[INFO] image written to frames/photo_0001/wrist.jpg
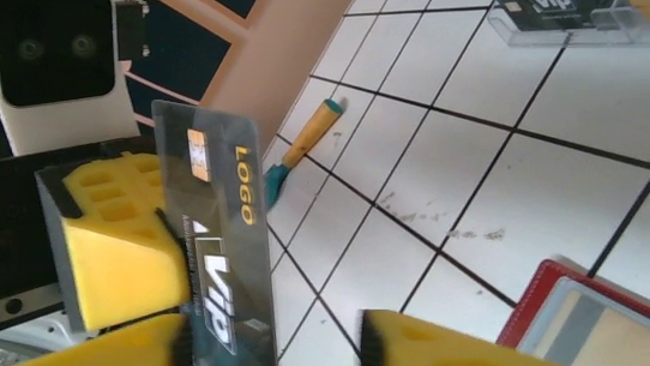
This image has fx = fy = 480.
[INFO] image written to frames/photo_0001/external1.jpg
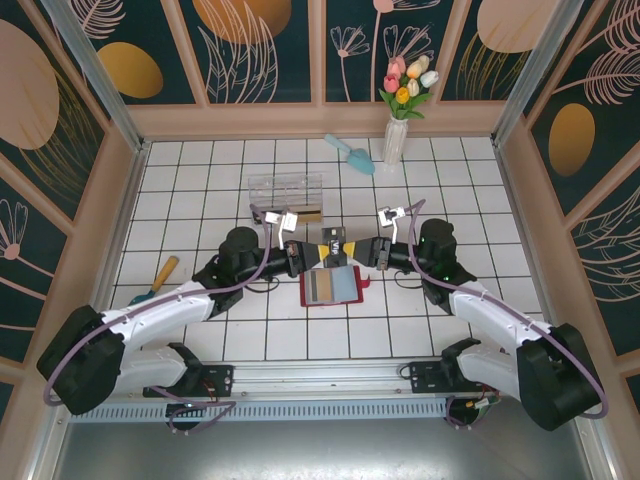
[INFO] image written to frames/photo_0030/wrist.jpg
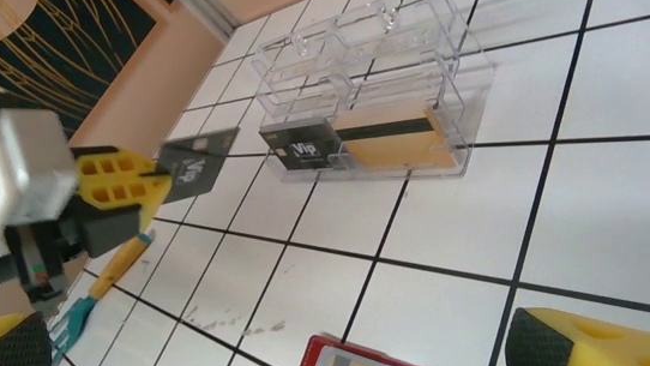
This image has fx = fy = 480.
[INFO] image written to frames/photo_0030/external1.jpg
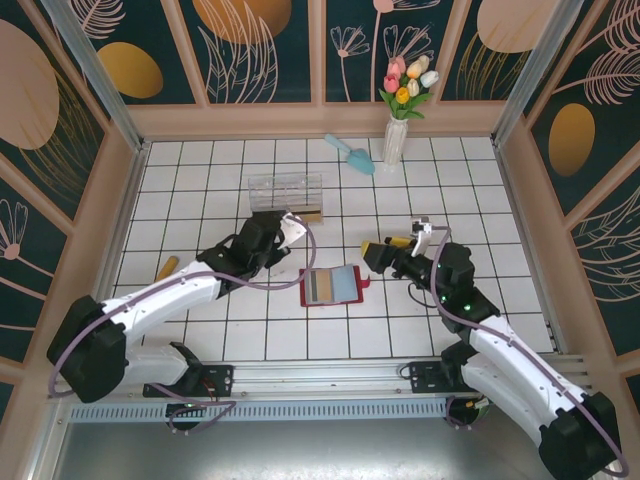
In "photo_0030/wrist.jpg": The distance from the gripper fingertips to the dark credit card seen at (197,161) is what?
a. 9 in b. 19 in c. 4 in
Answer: a.
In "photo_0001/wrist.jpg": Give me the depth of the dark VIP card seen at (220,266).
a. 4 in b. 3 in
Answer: a.
